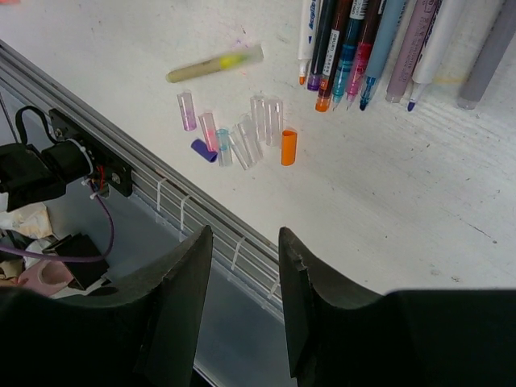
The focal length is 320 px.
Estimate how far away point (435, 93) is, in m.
0.200
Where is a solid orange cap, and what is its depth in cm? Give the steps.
Location: (289, 136)
Opposite edges: (287, 165), (290, 128)
Size in pixels = sqrt((290 - 287)**2 + (165 - 128)**2) = 37 px
Physical size ~ 3.3 cm
Depth = focal length * physical size / size in pixels = 320 * 3.3 / 37 = 28.5 cm
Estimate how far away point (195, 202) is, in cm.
43.9
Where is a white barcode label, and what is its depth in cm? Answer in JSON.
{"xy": [334, 36], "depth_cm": 21.0}
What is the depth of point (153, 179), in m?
0.464
